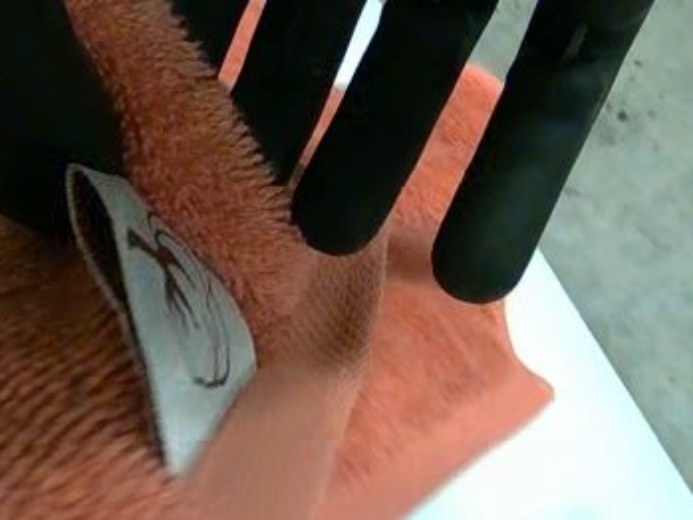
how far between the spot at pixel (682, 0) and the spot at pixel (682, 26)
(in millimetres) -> 14mm.
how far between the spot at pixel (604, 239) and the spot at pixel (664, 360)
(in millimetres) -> 74mm.
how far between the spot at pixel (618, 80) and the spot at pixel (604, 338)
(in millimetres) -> 146mm.
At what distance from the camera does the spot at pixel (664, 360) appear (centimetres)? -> 45.6cm.
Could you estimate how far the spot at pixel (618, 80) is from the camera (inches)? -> 18.4in.
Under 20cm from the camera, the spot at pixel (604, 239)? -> Nope.
